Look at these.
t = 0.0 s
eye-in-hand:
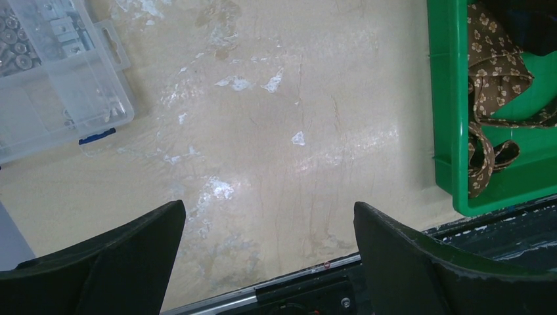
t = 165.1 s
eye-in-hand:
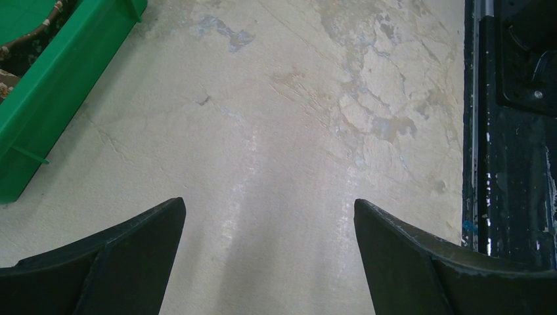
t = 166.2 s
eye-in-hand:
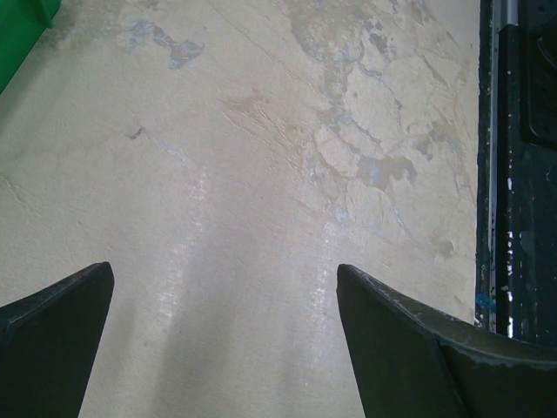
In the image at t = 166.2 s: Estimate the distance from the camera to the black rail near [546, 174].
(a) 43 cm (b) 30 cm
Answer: (b)
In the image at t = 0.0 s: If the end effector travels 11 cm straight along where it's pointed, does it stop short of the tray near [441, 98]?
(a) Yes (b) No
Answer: (a)
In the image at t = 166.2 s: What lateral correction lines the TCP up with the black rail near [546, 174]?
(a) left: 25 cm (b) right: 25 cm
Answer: (b)
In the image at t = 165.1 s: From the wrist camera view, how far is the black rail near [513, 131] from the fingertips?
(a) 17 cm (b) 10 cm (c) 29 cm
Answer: (c)
